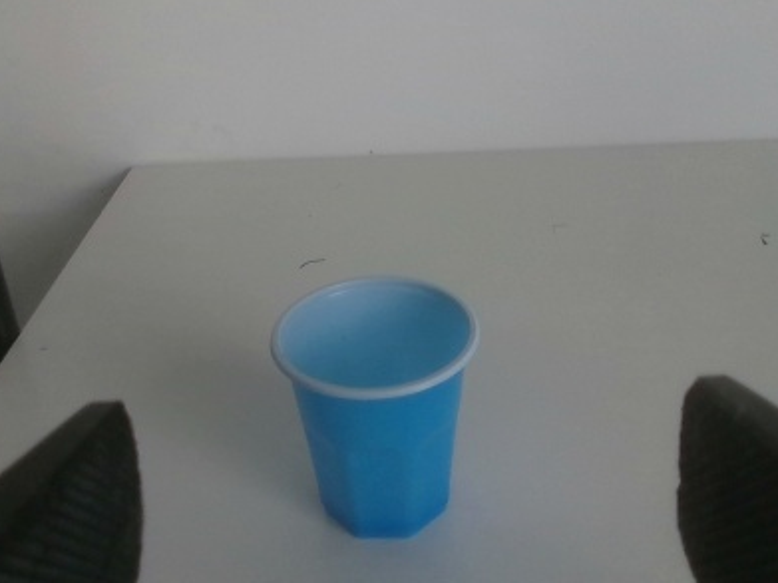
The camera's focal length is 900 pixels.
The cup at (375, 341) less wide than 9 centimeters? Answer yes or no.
Yes
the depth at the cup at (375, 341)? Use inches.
13.8 inches
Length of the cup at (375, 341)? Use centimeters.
9.1 centimeters
